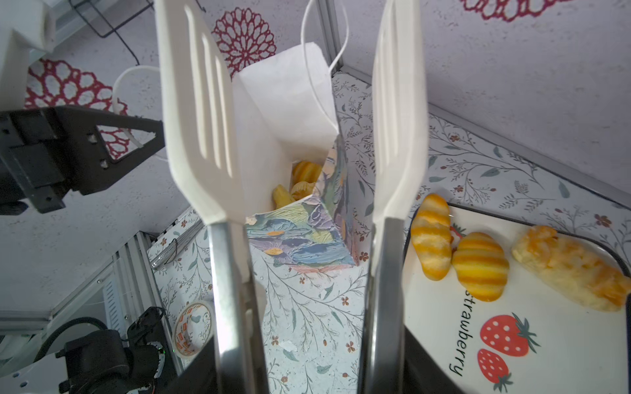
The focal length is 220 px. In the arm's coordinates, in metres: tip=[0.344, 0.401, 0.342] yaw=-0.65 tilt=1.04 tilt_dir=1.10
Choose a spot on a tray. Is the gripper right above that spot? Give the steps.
Tray: pixel (575, 352)
Spot straight below the gripper: (370, 329)
Error right in the picture: about 0.252 m
Error up in the picture: about -0.027 m
Picture right, in the arm's axes = (cos(yaw), sin(yaw)) = (cos(-0.65), sin(-0.65)) = (0.796, -0.605)
Picture up, in the arm's axes = (-sin(yaw), cos(yaw)) = (0.605, 0.796)
Move = error right * picture right + error up * picture up = 0.252 * (0.796, -0.605) + (-0.027) * (0.605, 0.796) = (0.184, -0.174) m
Target = tip + move = (0.344, 0.401) + (0.184, -0.174) = (0.528, 0.227) m
Distance to move = sqrt(0.184^2 + (-0.174)^2) = 0.253 m
Lined up (within 0.02 m)? 0.253 >= 0.02, so no
